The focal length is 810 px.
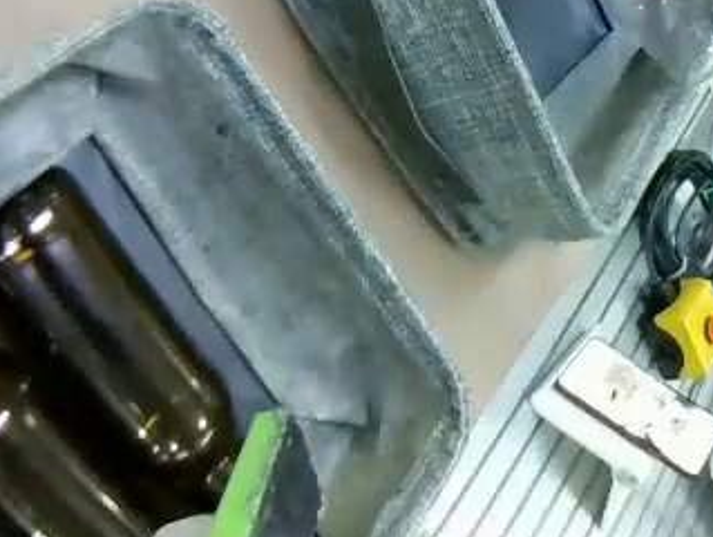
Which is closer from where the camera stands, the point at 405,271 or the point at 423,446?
the point at 423,446

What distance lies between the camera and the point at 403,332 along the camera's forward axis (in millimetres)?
343

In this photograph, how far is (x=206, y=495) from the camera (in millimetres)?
305

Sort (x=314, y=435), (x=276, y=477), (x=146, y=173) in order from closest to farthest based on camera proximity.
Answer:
(x=276, y=477)
(x=146, y=173)
(x=314, y=435)

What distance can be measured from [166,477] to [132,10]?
0.169 metres

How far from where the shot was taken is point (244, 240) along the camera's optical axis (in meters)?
0.359

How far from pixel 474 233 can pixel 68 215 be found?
237 mm

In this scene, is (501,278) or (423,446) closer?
(423,446)

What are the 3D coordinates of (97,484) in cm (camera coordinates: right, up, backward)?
(-9.4, -7.7, -27.6)

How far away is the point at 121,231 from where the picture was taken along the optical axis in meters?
0.335

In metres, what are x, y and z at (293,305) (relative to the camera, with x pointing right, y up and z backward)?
(-0.029, -0.017, -0.370)

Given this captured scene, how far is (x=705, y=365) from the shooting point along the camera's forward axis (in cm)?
76.0

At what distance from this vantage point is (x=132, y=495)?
0.288 metres

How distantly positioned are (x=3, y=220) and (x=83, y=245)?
30mm

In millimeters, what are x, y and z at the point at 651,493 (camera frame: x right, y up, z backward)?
(293, -235, -771)

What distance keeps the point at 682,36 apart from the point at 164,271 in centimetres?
41.3

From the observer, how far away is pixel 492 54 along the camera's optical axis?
1.126 feet

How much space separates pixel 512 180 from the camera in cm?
38.7

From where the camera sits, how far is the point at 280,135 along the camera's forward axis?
0.309 metres

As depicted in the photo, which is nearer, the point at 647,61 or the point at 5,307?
the point at 5,307

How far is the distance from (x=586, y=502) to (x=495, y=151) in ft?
1.486

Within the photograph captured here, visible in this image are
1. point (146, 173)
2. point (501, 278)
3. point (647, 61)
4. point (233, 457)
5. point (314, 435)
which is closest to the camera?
point (233, 457)

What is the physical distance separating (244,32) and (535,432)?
43.8 cm
